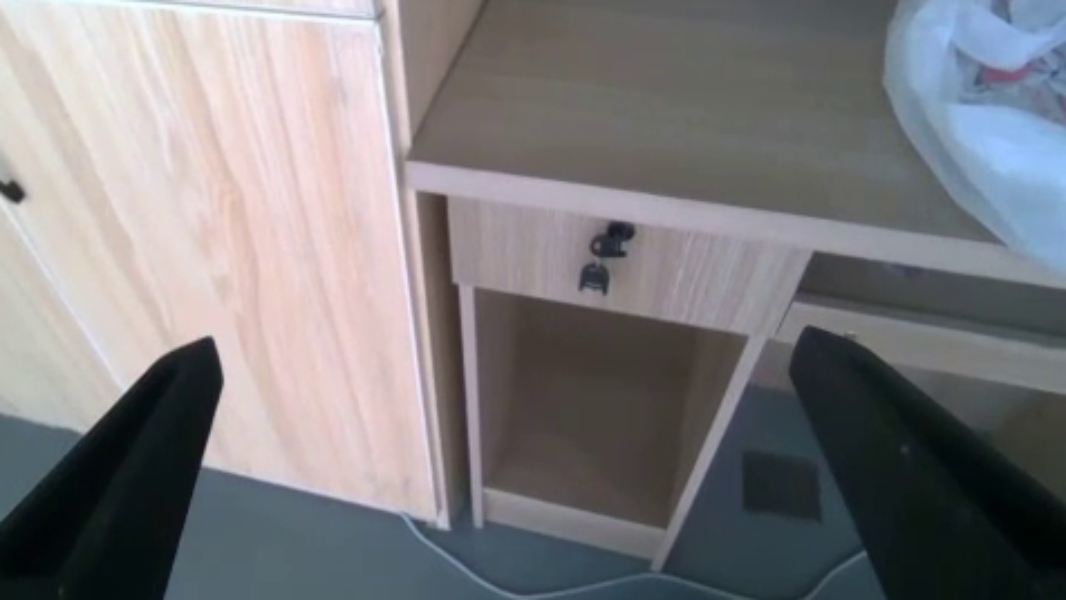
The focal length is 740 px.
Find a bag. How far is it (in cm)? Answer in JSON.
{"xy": [1020, 50], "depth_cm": 60.0}
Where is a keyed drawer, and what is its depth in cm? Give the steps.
Location: (715, 283)
Opposite edges: (453, 240), (792, 294)
Span in pixels = sqrt((792 - 453)**2 + (294 - 240)**2) = 343 px
Actual span ~ 28.7 cm
Distance = focal length * actual span / span in pixels = 740 * 28.7 / 343 = 61.9 cm
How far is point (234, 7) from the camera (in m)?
0.522
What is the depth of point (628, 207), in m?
0.562
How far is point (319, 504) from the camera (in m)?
1.213
